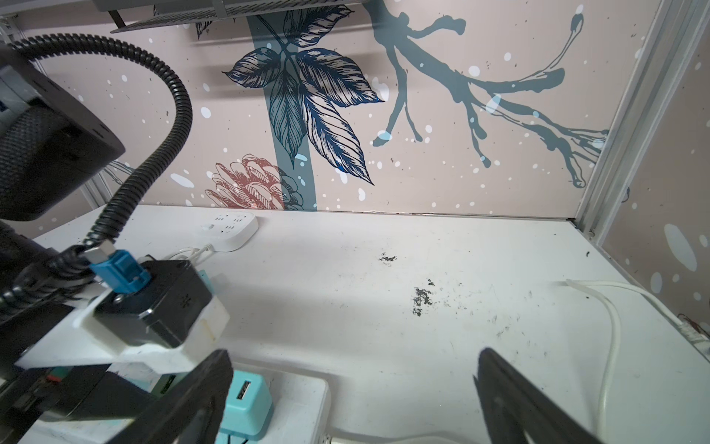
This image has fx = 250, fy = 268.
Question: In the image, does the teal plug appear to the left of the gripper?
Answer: yes

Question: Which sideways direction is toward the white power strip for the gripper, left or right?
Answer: left

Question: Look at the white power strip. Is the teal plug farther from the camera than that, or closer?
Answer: closer

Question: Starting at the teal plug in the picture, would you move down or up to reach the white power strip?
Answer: up

